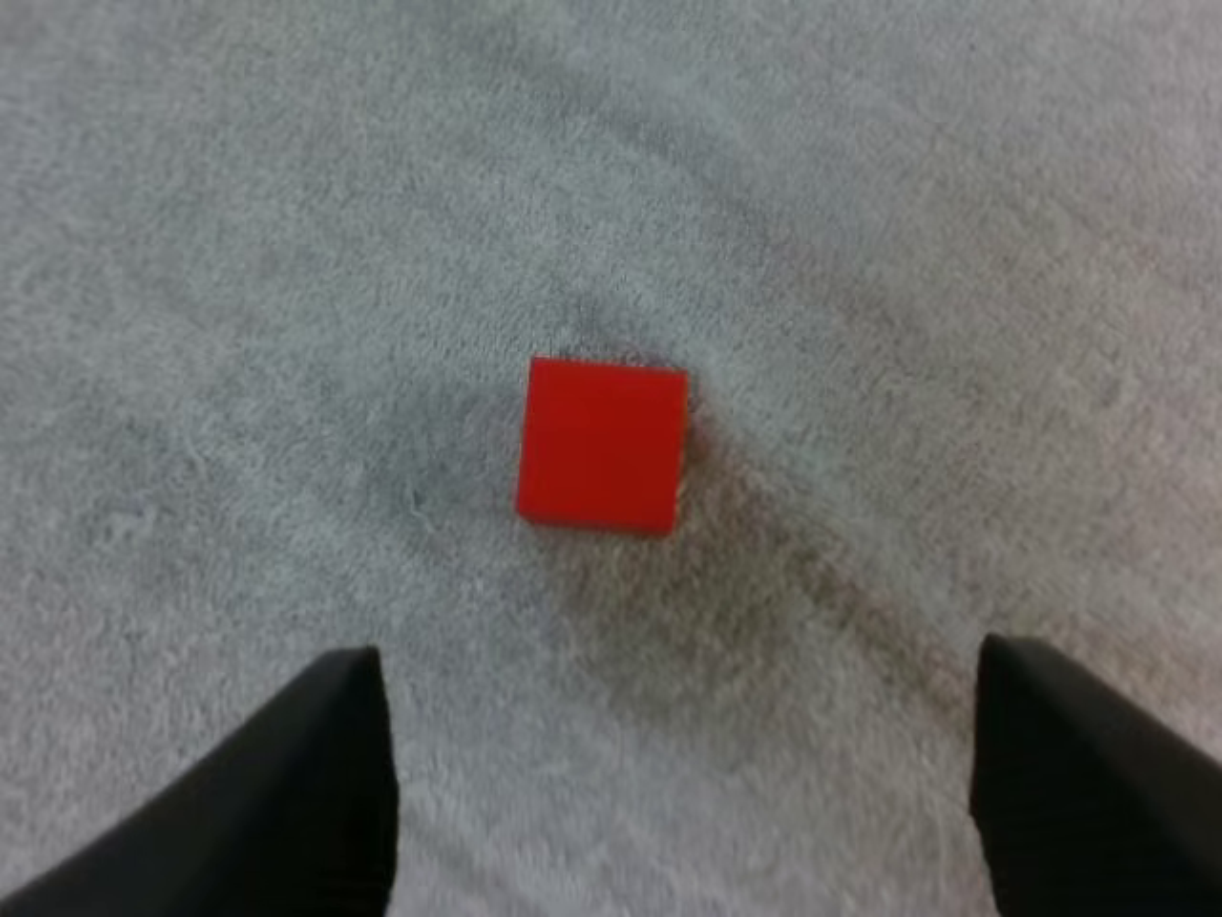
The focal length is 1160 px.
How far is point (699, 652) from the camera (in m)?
0.316
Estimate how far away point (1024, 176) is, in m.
0.336
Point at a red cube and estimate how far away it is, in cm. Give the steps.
Location: (604, 425)
Opposite edges: (594, 526), (610, 366)
Apparent size = sqrt((610 - 594)^2 + (526 - 366)^2) = 161 px
Actual size ≈ 4.0 cm
Depth = focal length * actual size / apparent size = 1160 * 4.0 / 161 = 28.8 cm
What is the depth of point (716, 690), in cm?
31.5
